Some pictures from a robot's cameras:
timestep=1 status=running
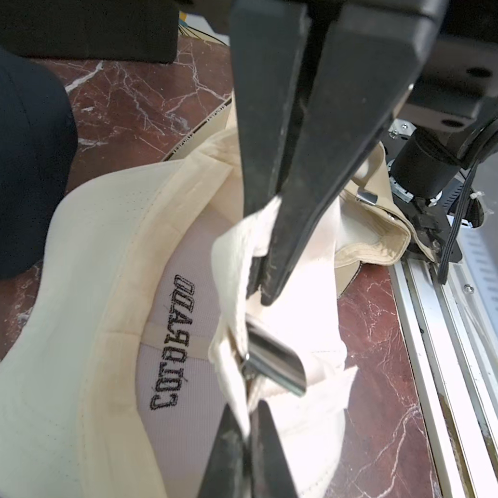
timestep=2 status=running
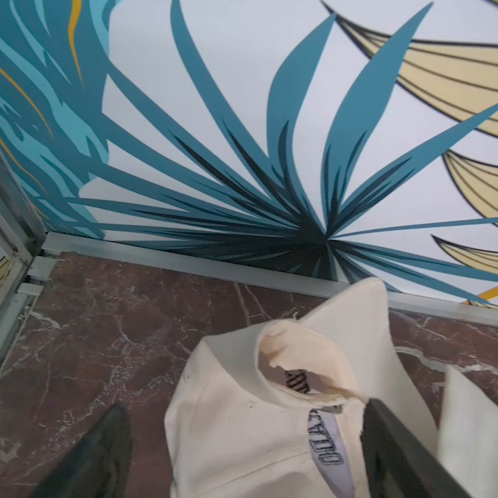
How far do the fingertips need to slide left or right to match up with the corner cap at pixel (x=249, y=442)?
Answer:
right by 3 mm
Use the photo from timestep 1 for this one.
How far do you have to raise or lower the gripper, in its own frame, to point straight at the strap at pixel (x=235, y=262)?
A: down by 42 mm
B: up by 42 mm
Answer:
B: up by 42 mm
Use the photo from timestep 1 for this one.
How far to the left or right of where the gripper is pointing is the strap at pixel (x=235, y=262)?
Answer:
left by 3 mm
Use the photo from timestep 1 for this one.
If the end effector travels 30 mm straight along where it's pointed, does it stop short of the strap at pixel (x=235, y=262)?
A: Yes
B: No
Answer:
B: No
